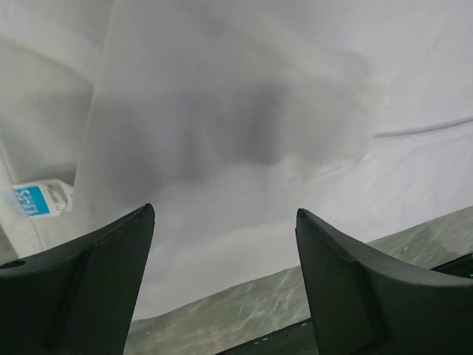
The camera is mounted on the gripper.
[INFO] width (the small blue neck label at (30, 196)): 1 centimetre
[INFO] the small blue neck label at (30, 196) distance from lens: 14 centimetres
